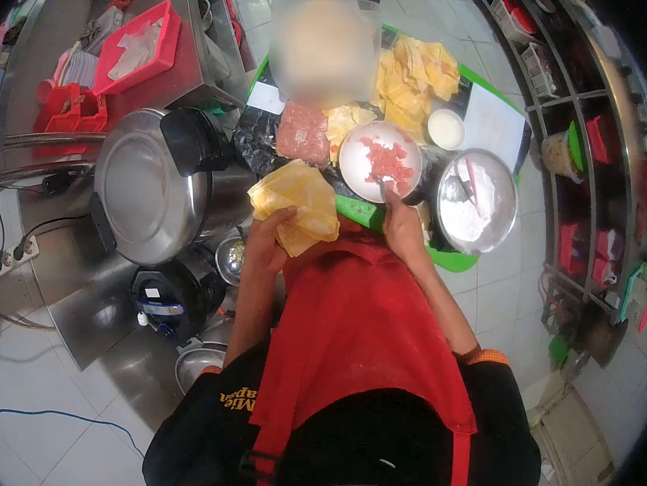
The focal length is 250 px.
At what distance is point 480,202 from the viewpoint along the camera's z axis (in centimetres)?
51.2

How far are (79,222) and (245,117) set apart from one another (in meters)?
0.684

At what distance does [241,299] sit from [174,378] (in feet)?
2.271

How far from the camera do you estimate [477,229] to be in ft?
1.691

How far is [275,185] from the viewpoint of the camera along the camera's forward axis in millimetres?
390

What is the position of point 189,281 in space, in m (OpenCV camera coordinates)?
(-0.394, 0.113, 0.650)

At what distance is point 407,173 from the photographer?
51.0 centimetres

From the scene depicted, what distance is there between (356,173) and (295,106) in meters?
0.208

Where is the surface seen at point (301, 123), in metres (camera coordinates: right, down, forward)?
(-0.045, -0.262, 0.501)

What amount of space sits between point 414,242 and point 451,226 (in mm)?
185

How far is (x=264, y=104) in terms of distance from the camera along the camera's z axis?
0.503m

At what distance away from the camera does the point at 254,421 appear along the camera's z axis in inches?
6.71

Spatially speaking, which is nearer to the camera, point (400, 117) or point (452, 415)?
point (452, 415)

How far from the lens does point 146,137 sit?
38.5 centimetres

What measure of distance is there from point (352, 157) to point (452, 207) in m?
0.264

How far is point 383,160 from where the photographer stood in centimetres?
50.9

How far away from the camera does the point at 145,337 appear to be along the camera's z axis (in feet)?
2.146

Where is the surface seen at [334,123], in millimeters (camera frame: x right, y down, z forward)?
(26, -256, 493)

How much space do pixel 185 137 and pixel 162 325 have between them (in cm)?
60.1
